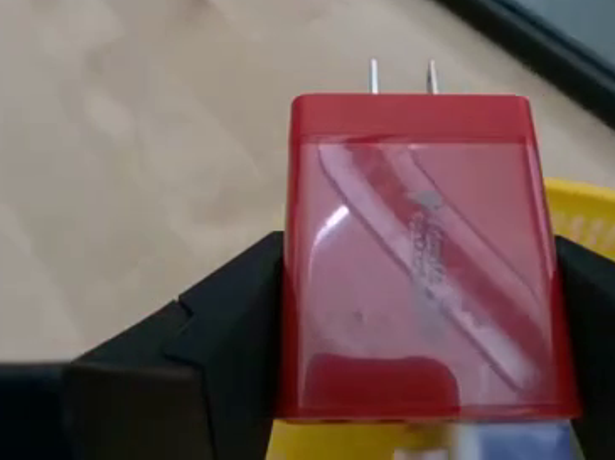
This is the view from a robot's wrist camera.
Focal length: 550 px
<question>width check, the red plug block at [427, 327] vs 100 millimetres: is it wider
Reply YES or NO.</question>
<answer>NO</answer>
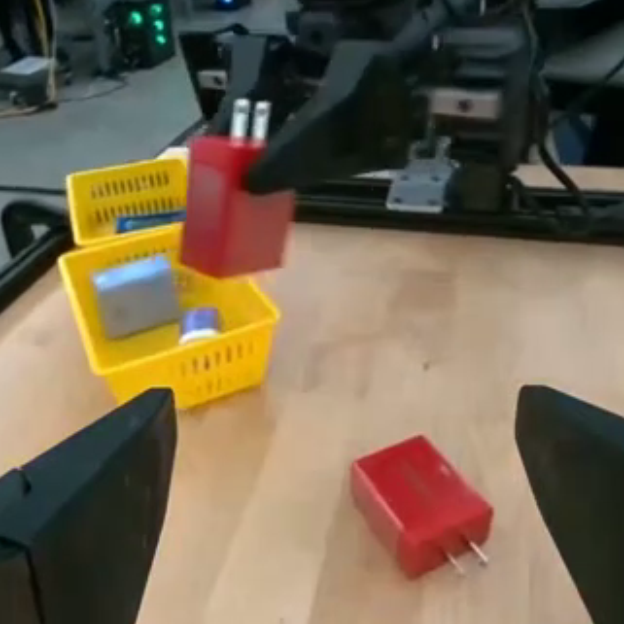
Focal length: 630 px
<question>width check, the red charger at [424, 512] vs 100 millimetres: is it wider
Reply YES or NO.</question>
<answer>NO</answer>
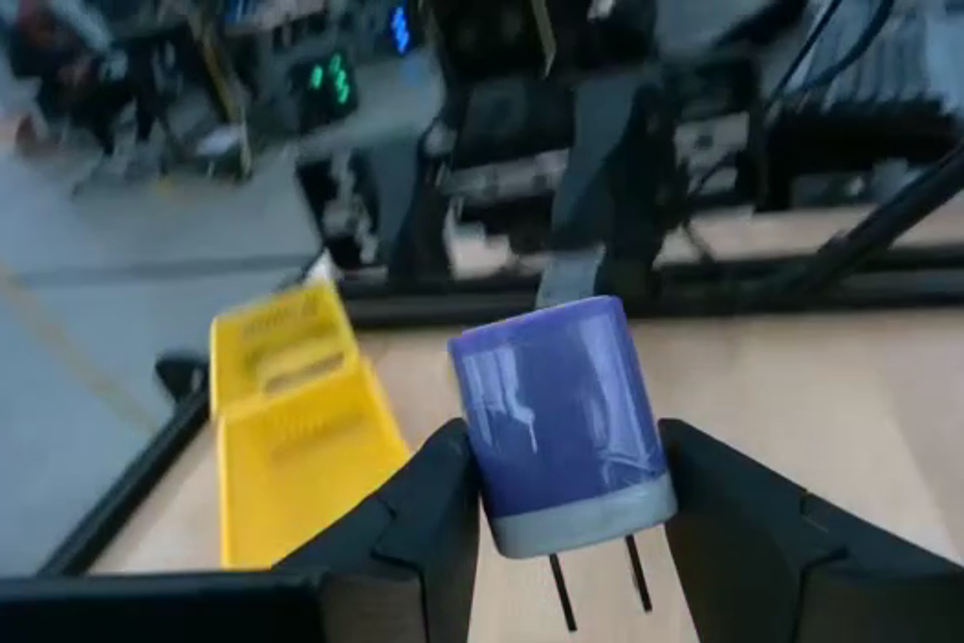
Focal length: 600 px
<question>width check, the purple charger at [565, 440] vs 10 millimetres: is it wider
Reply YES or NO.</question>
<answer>YES</answer>
